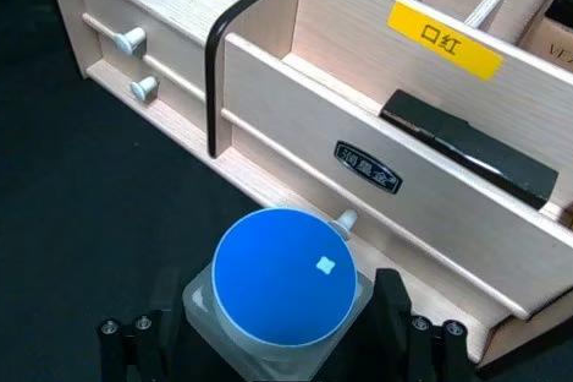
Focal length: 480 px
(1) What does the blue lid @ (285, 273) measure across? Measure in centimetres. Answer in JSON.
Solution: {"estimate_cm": 5.2}
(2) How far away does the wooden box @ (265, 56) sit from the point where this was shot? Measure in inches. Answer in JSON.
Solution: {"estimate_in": 7.8}
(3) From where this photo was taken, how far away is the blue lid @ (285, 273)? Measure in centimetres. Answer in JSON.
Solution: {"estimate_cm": 17.6}
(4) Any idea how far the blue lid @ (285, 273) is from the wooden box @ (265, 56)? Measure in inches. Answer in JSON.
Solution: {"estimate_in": 3.4}
